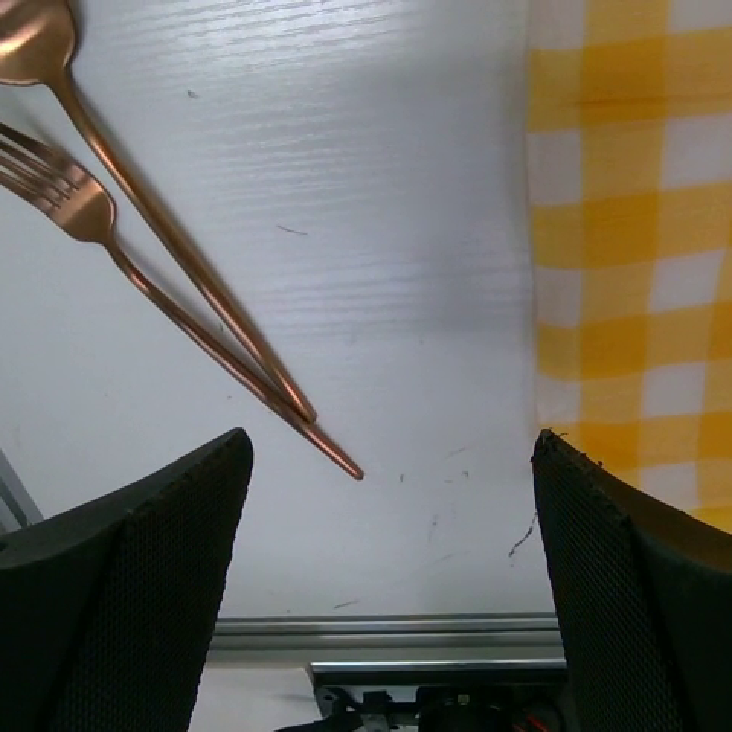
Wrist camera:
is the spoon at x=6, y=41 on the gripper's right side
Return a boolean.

false

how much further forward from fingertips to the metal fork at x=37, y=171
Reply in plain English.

Approx. 11.2 cm.

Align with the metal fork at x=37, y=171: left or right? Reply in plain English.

The answer is left.

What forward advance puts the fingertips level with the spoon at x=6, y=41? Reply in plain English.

12.0 cm forward.

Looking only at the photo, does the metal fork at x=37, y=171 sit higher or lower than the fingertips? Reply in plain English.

In the photo, the metal fork at x=37, y=171 appears higher than the fingertips.

